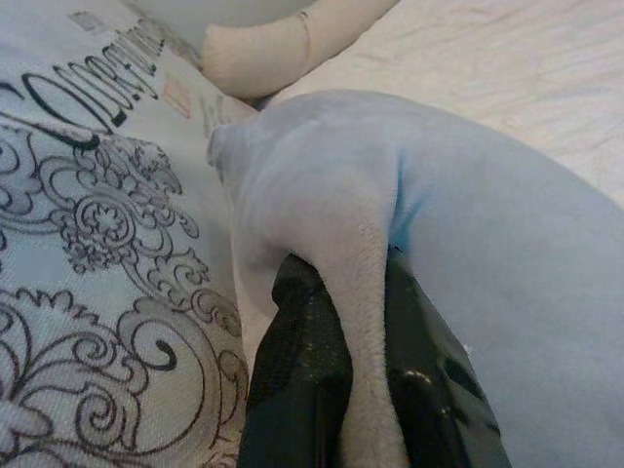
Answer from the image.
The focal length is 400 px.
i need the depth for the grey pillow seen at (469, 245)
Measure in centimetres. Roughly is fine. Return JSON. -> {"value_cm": 11}
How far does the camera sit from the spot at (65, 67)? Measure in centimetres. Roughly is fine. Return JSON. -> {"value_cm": 30}
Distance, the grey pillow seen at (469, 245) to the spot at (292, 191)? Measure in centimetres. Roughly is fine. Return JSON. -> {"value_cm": 5}
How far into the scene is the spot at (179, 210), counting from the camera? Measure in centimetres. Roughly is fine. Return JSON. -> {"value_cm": 26}
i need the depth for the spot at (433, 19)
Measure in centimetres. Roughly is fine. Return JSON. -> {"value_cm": 77}
